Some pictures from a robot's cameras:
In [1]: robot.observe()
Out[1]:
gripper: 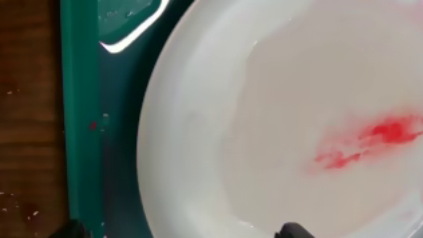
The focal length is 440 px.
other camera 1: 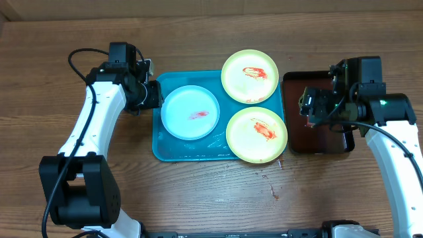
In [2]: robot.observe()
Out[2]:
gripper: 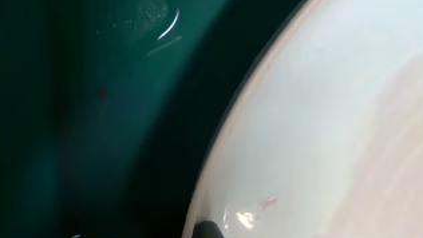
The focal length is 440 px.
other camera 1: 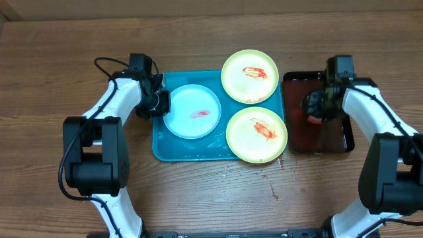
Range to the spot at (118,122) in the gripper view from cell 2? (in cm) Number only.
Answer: 8.7
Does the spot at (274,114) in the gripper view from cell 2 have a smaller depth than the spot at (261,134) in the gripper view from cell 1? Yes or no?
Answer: Yes.
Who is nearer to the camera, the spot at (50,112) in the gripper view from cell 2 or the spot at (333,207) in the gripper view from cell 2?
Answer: spot at (50,112) in the gripper view from cell 2
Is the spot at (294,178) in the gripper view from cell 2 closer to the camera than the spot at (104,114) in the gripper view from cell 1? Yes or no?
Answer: Yes.
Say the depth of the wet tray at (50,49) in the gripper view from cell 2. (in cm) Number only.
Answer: 7.9
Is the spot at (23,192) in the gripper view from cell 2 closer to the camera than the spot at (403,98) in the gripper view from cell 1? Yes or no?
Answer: Yes.
